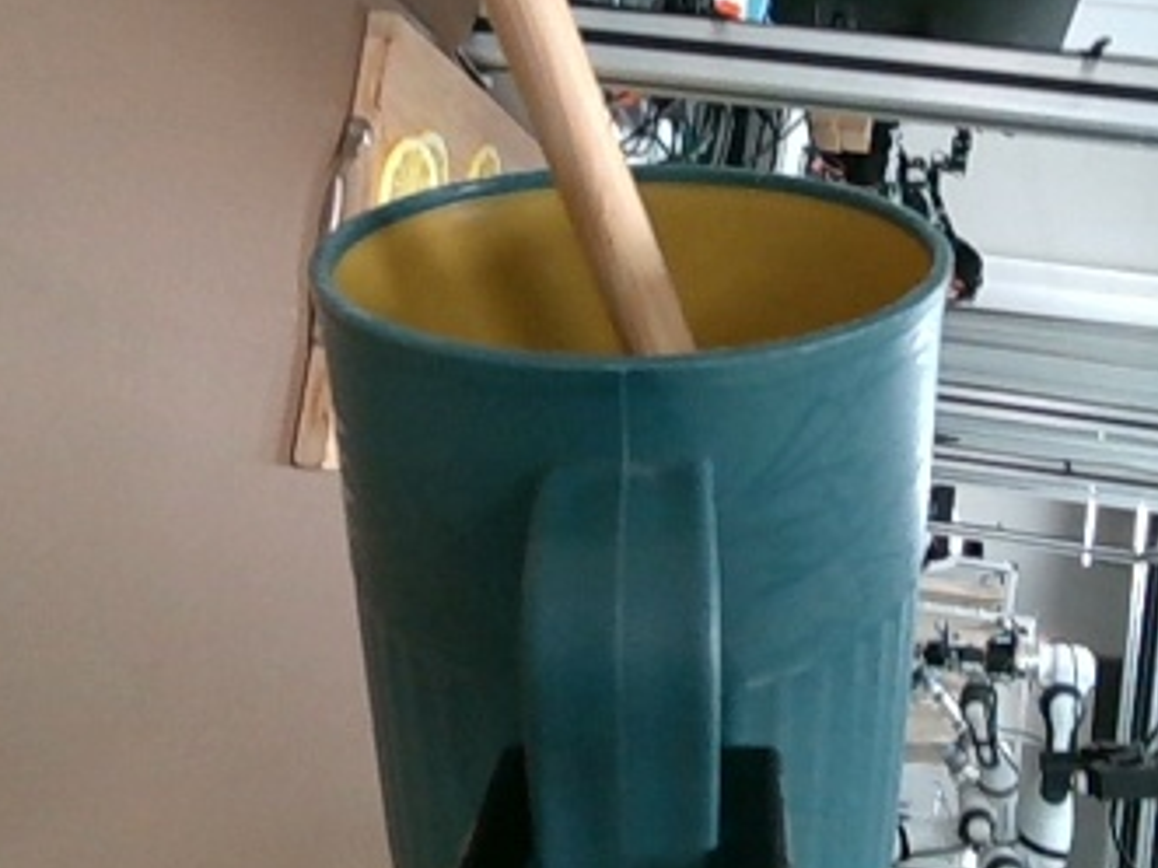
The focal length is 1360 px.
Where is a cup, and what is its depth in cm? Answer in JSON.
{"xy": [627, 565], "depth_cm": 12.6}
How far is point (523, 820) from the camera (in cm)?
14.0
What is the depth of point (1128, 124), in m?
0.77
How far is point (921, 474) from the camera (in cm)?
16.5
